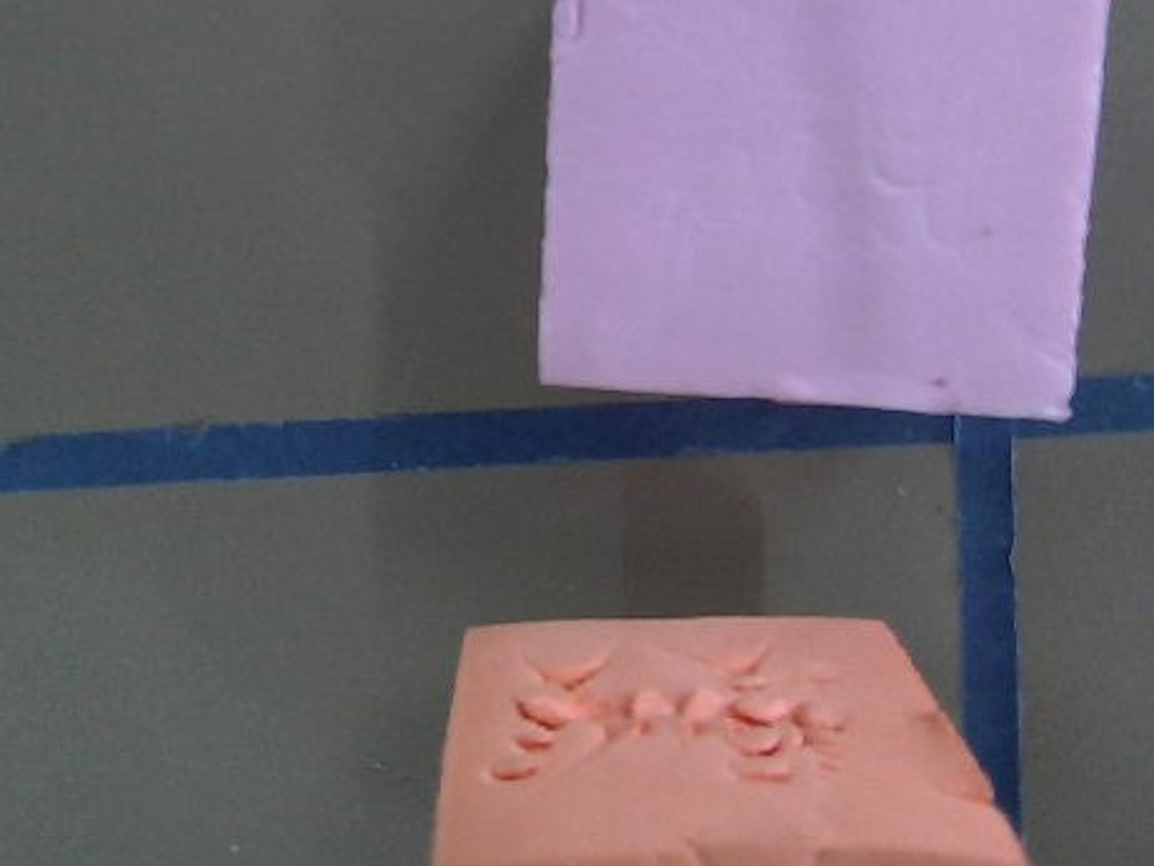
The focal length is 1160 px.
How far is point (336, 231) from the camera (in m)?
0.194
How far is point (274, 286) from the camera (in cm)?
19.5
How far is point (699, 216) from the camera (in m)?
0.133
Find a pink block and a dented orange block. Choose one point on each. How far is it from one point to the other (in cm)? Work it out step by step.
Pink block: at (824, 106), depth: about 13.1 cm
Dented orange block: at (717, 757), depth: about 13.0 cm
Offset in the image plane: about 7.4 cm
Depth offset = 13.1 - 13.0 = 0.1 cm
Distance = sqrt(offset in the image plane^2 + depth offset^2) = sqrt(7.4^2 + 0.1^2) = 7.4 cm
